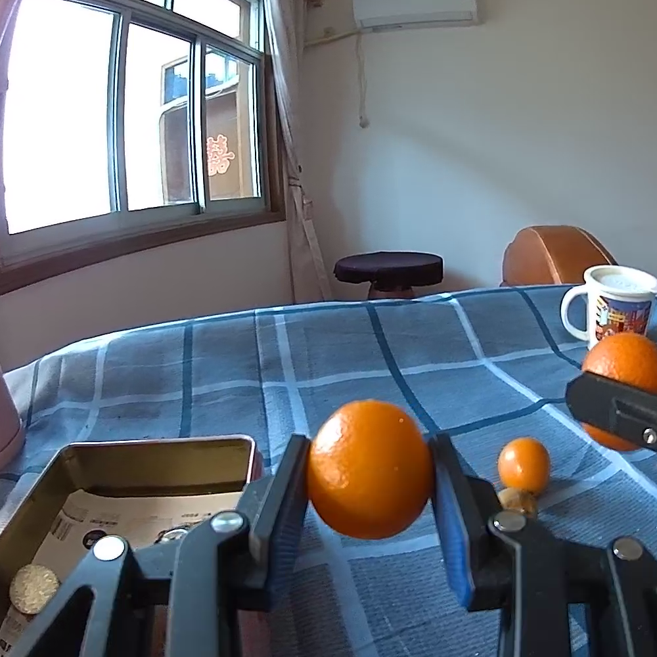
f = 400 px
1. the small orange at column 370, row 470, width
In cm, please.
Approximately 3.4 cm.
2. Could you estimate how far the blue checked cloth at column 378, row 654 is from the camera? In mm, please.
Approximately 136 mm.
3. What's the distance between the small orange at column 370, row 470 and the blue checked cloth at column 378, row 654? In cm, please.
Approximately 11.1 cm.
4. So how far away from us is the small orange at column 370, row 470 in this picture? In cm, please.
Approximately 9.6 cm.
